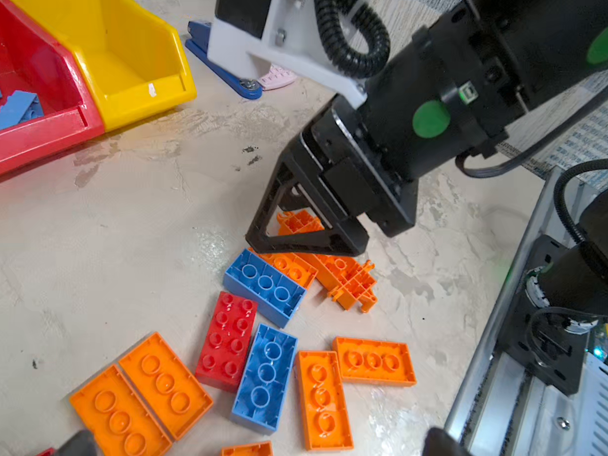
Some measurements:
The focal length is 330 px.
Were the orange brick @ (134, 442) dragged directly toward the gripper, would it drift left or right in this view?
Right.
Which way in the image would the blue brick @ (262, 389) need to slide to cover the orange brick @ (134, 442), right or left?
Left.
